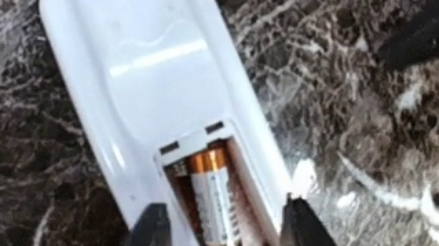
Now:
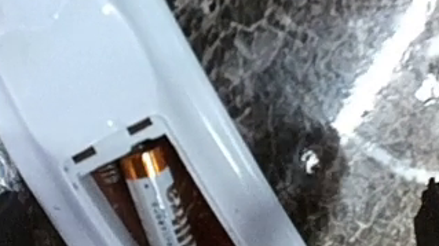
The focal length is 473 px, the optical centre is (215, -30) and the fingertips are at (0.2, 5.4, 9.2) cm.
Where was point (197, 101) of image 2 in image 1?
[253, 115]
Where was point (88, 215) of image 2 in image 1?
[167, 201]
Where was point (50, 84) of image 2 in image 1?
[147, 89]
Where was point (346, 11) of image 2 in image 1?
[344, 67]
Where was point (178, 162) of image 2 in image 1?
[234, 162]
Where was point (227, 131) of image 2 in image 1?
[271, 142]
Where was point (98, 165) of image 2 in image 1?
[177, 158]
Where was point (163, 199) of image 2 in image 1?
[222, 191]
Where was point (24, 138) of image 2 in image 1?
[117, 132]
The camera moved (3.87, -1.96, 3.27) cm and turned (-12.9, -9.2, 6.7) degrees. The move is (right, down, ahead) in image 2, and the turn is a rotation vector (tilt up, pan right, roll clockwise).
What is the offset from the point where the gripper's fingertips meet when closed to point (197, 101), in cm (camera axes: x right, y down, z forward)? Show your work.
Same point in image 1: (253, 115)
Lens distortion: small
Corrected for the turn = (253, 115) rotated by (12.9, 9.2, -6.7) degrees = (339, -3)
Parallax in x = 339 - 197 = 142 px
Pixels from centre = 339 - 215 = 124 px
Depth = (focal length * move right - pixels from centre * move ahead) / parallax = (473 * 3.87 - 124 * 3.27) / 142 = (1830.51 - 405.48) / 142 = 1425.03 / 142 = 10.0 cm
Right of the camera = (x - centre x) * depth / focal length = (197 - 215) * 10.0 / 473 = -0.4 cm
Down from the camera = (y - centre y) * depth / focal length = (101 - (-30)) * 10.0 / 473 = 2.8 cm
From the fingertips = (right, down, depth) - fingertips = (-0.4, 2.8, 10.0) - (0.2, 5.4, 9.2) = (-0.6, -2.6, 0.8) cm
Between the fingers? no
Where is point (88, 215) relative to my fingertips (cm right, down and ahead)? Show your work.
Same point in image 1: (167, 201)
Lens distortion: significant, but it mostly cancels in the depth
Corrected for the turn = (167, 201) rotated by (12.9, 9.2, -6.7) degrees = (263, 80)
Parallax in x = 263 - 88 = 175 px
Pixels from centre = 263 - 215 = 48 px
Depth = (focal length * move right - pixels from centre * move ahead) / parallax = (473 * 3.87 - 48 * 3.27) / 175 = (1830.51 - 156.96) / 175 = 1673.55 / 175 = 9.6 cm
Right of the camera: about -2.9 cm
Down from the camera: about 5.6 cm
From the fingertips = (right, down, depth) - fingertips = (-2.9, 5.6, 9.6) - (0.2, 5.4, 9.2) = (-3.1, 0.2, 0.4) cm
Between the fingers? maybe
